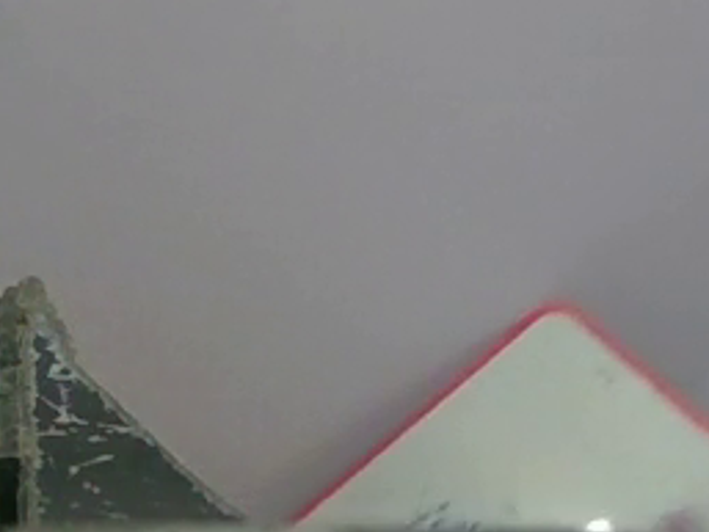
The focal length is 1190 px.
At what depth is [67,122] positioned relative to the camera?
0.699 metres

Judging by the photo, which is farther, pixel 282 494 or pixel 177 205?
pixel 282 494

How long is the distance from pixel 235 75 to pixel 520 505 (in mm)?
396

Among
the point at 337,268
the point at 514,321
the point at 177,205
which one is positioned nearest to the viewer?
the point at 177,205

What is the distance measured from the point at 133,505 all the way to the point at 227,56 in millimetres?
662

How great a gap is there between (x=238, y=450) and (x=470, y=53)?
1.147 feet

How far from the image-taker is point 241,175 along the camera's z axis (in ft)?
2.566

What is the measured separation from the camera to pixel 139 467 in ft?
0.285

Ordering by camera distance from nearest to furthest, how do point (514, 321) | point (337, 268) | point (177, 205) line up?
point (177, 205) → point (337, 268) → point (514, 321)

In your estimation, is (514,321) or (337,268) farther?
(514,321)

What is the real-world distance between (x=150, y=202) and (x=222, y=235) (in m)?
0.063

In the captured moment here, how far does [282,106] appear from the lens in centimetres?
76.3

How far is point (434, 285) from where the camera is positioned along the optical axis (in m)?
0.922

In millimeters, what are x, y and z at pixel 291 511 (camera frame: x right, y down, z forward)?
(-55, 198, 1004)

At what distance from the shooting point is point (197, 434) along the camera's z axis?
907mm

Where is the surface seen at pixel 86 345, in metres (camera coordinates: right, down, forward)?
(-0.182, 0.056, 0.809)

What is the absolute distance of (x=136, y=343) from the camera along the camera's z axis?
827 millimetres

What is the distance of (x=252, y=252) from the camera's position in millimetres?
825

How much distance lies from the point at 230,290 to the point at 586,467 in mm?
289

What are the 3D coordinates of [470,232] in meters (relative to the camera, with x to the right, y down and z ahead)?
(0.078, -0.025, 0.904)

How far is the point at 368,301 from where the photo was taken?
0.903m

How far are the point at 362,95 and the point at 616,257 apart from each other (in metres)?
0.293
